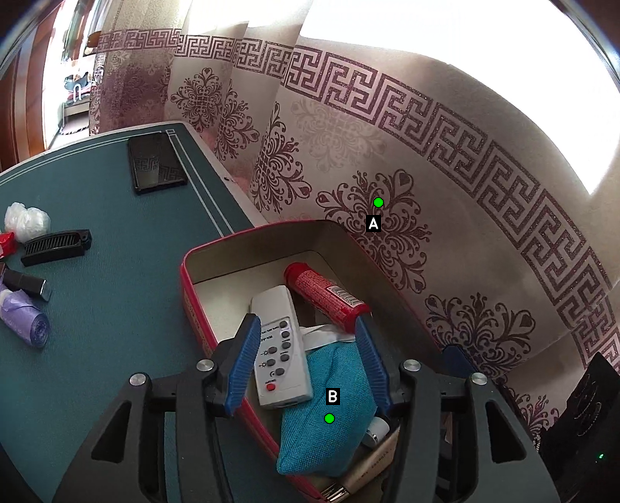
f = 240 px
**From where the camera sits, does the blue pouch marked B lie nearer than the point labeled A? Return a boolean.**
True

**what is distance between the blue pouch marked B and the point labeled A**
Approx. 18.8 cm

